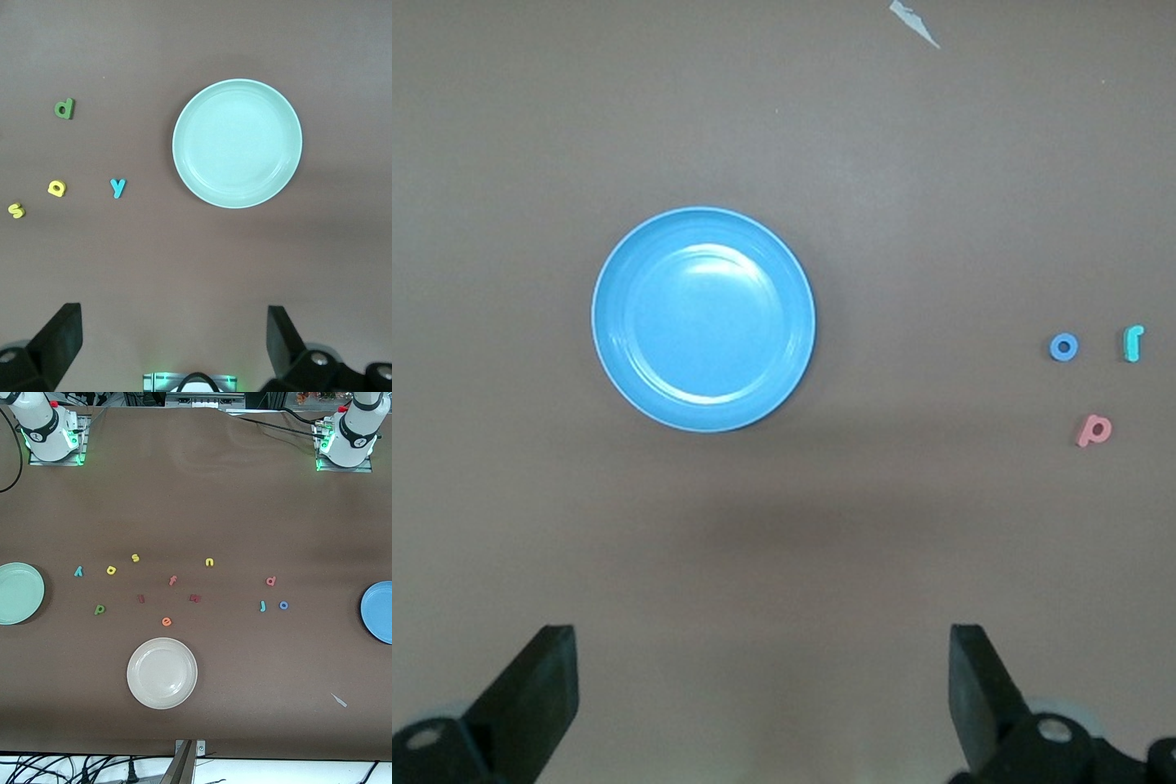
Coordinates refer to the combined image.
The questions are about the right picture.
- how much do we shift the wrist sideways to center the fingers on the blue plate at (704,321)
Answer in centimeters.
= 8.2 to the left
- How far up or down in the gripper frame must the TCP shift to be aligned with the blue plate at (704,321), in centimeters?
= 9.7 up
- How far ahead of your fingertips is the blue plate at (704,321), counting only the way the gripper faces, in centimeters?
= 42.1
